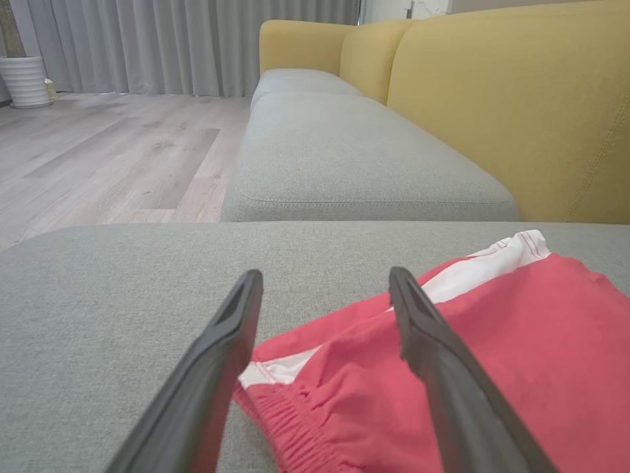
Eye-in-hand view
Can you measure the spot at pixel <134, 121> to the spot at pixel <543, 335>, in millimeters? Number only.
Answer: 2709
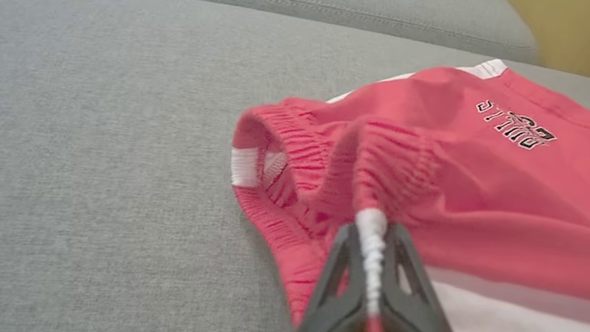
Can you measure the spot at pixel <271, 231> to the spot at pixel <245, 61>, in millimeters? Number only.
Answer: 179
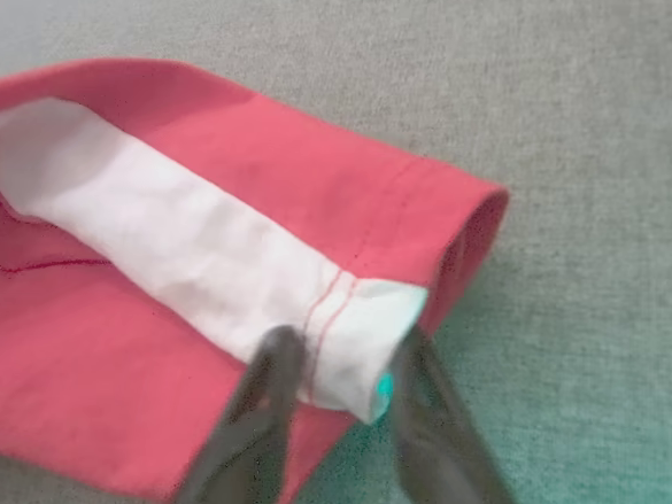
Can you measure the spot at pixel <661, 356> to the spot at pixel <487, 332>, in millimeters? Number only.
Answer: 30
